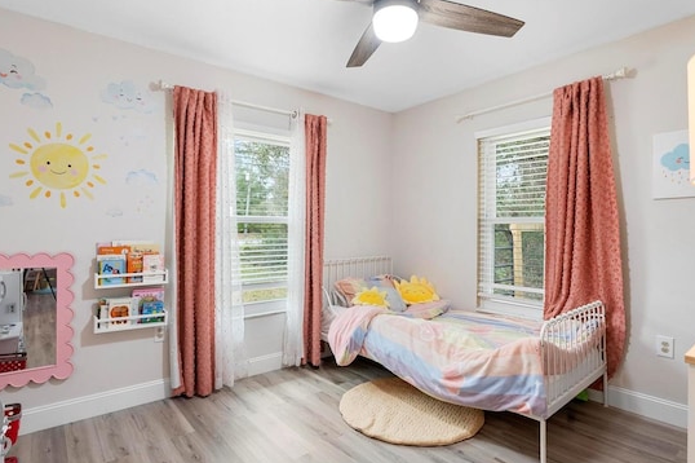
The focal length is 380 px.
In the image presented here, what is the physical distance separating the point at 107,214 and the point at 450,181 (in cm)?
287

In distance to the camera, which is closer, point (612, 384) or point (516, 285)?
point (612, 384)

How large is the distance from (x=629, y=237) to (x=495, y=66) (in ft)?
5.28

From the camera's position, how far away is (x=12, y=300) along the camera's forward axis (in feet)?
7.33

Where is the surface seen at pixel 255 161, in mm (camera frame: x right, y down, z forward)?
(-799, -603, 3314)

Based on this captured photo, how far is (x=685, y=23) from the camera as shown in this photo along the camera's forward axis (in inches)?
95.3

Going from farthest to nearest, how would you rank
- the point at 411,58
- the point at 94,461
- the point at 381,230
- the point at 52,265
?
the point at 381,230, the point at 411,58, the point at 52,265, the point at 94,461

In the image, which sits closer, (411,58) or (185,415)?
(185,415)

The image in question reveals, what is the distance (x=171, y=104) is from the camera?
2843 millimetres

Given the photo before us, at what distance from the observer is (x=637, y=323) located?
2.57 m

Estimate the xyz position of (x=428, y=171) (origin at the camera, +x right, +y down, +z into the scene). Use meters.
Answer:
(0.81, -0.60, 3.92)

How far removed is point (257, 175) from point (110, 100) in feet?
3.85

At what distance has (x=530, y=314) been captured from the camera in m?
3.14

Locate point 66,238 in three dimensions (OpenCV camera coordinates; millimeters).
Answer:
(-1805, 48, 2424)

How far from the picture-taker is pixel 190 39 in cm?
266

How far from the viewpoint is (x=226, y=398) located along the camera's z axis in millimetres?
2782

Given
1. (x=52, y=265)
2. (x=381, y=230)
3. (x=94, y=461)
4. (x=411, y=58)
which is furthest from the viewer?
(x=381, y=230)

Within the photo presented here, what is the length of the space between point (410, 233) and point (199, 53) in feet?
8.27

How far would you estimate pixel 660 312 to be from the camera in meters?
2.48

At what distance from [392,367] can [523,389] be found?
2.89ft

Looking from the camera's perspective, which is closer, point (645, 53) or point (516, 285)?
point (645, 53)

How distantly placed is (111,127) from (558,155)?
10.4 ft

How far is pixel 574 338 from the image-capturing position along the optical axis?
7.45 feet
